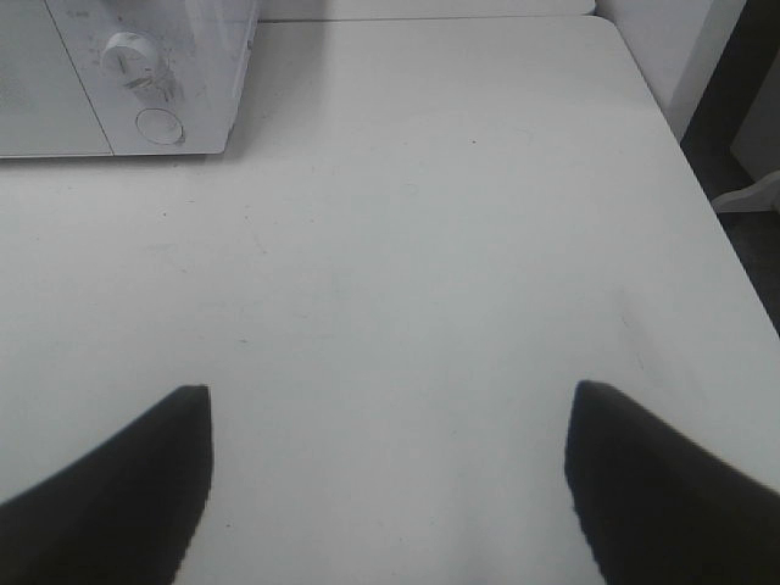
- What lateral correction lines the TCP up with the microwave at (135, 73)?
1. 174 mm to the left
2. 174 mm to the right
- 1
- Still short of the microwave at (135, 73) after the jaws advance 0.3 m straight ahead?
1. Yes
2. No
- 1
